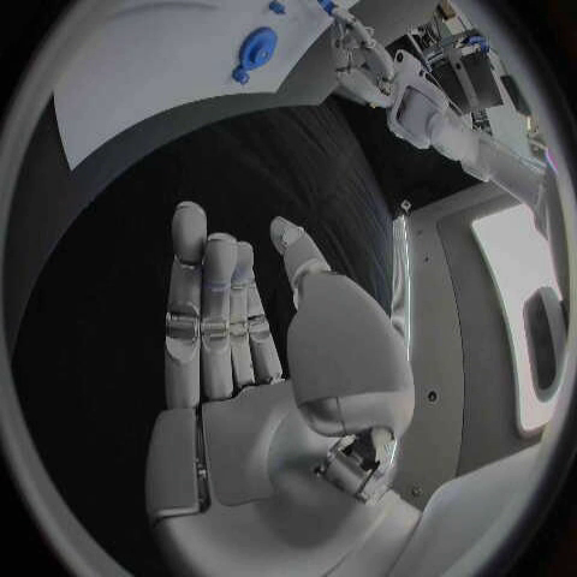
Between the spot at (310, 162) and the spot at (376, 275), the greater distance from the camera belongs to the spot at (376, 275).
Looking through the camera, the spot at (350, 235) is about 127 cm away.
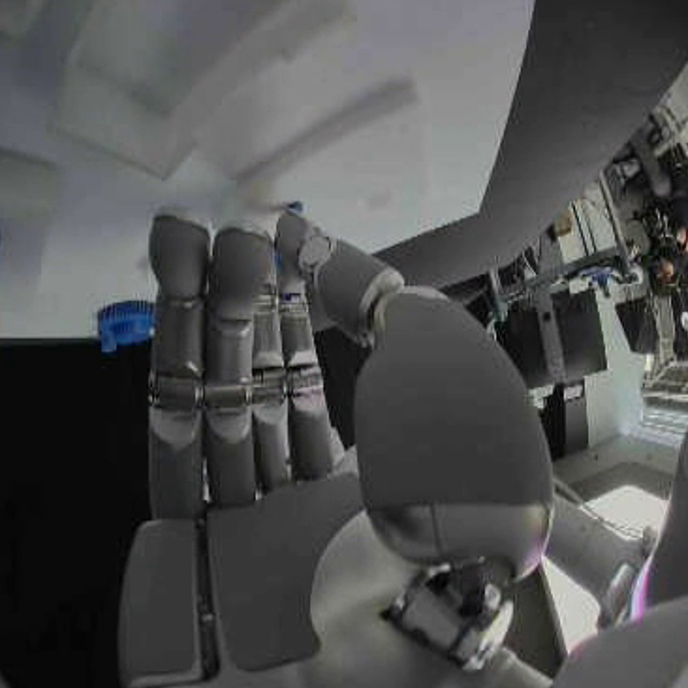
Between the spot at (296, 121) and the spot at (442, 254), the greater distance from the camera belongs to the spot at (442, 254).
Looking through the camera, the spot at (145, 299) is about 18 cm away.
